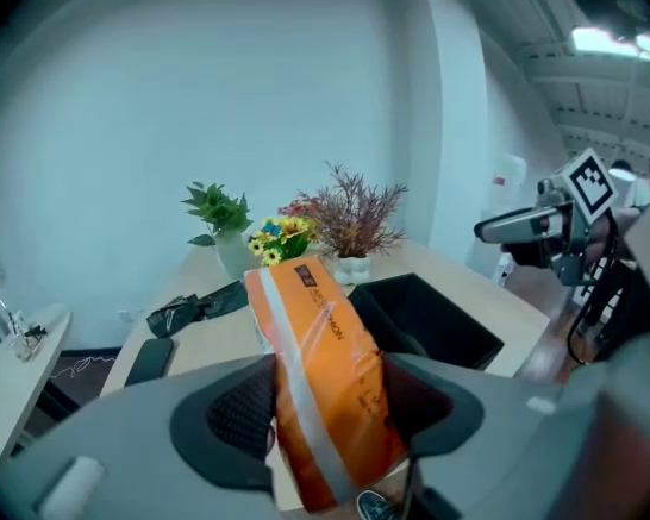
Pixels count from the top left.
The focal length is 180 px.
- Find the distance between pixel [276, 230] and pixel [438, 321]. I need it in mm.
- 377 mm
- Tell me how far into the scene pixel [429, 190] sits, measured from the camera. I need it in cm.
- 96.9 cm
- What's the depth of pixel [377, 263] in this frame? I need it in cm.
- 57.4 cm
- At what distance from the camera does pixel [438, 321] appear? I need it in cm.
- 26.3 cm
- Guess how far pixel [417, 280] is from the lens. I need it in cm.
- 31.6 cm
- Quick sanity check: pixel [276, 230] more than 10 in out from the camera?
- yes
